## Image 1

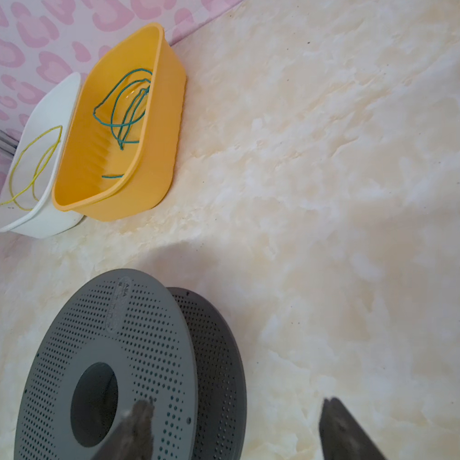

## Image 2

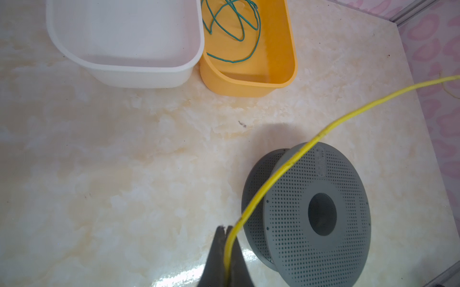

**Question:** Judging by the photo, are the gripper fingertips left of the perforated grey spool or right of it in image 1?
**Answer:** right

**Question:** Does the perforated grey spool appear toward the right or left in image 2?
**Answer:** right

